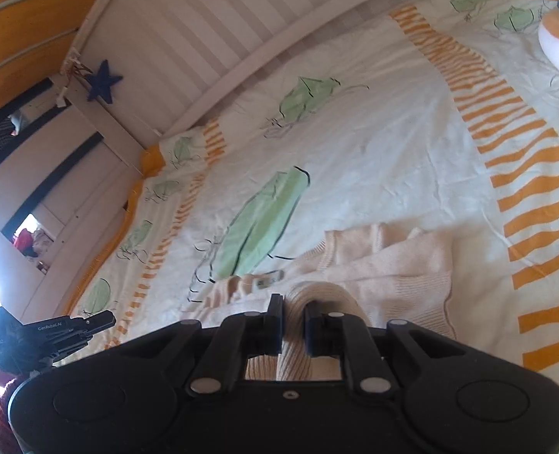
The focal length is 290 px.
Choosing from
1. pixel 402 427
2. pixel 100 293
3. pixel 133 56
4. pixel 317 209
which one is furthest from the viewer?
pixel 133 56

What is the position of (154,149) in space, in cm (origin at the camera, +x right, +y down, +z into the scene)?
(-62.9, -39.0, 132.4)

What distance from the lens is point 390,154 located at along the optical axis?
0.371 metres

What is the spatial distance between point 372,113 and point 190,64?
988 millimetres

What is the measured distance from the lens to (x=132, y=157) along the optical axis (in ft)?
4.566

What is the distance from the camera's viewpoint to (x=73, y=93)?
3.753ft

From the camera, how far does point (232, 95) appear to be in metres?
1.168

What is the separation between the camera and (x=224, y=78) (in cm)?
109.6

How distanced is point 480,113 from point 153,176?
51.47 inches

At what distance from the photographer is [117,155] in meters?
1.330

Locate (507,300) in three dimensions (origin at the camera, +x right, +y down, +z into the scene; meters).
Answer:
(0.163, 0.052, 0.154)

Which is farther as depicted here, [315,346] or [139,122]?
[139,122]

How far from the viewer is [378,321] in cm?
21.1

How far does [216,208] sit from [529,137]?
0.693 metres

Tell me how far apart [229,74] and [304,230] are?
0.974 m

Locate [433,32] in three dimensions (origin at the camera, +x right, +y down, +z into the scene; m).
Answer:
(0.434, -0.568, 0.603)

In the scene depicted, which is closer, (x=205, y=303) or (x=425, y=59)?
(x=205, y=303)

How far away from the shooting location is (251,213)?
595mm

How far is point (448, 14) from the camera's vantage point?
596 mm

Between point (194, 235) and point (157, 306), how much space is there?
21.1 cm

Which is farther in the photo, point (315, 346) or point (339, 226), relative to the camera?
point (339, 226)

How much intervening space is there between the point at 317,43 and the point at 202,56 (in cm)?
50.0

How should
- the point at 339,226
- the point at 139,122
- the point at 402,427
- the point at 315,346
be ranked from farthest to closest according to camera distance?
the point at 139,122
the point at 339,226
the point at 315,346
the point at 402,427
